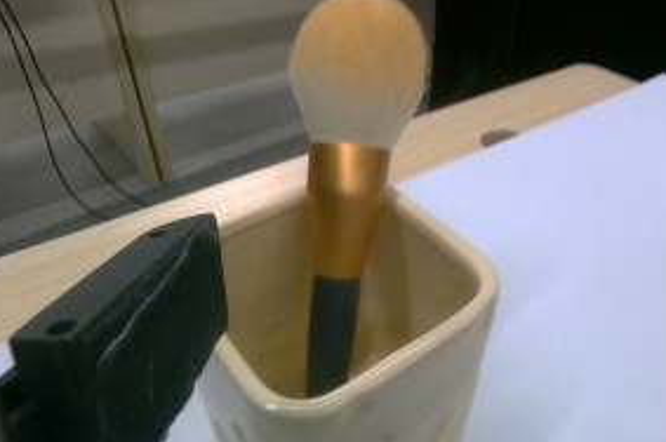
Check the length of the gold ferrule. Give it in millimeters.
45 millimetres.
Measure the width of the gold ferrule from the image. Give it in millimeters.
23 millimetres.
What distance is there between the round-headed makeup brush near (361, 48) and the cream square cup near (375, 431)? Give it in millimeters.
111 millimetres.
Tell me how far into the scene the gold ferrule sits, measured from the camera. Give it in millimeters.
167 millimetres.
